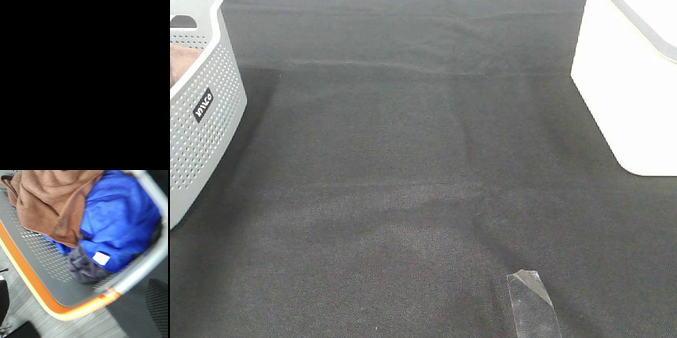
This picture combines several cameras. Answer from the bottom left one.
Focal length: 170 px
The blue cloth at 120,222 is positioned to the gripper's right.
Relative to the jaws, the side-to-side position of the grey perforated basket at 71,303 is 0.008 metres to the left.
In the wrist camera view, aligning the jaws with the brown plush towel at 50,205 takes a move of 0.056 metres to the left and 0.021 metres up.
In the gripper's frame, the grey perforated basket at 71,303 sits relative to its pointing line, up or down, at 0.135 metres down.
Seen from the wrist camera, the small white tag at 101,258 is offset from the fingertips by 0.052 metres to the right.
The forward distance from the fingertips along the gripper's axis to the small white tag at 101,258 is 0.225 metres.
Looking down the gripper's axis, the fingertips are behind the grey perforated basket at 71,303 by 0.155 metres.
